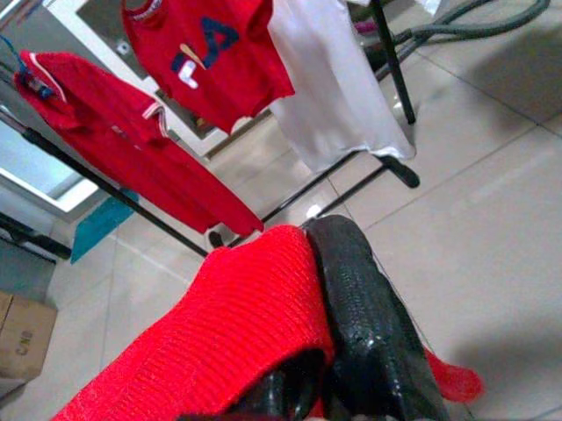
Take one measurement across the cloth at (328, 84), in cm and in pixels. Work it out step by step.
Physical span ≈ 30.8 cm
Edge pixels: (272, 112), (368, 66)
Apparent span = √((368 − 272)² + (112 − 66)²) = 106 px
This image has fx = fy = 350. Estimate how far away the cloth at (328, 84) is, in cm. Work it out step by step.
Depth = focal length × physical span / apparent span = 350 × 30.8 / 106 = 101.7 cm
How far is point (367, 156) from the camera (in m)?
1.182
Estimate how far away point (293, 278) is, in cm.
6.2
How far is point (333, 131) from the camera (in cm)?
113.3
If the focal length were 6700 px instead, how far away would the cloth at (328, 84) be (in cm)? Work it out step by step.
Depth = focal length × physical span / apparent span = 6700 × 30.8 / 106 = 1946.8 cm
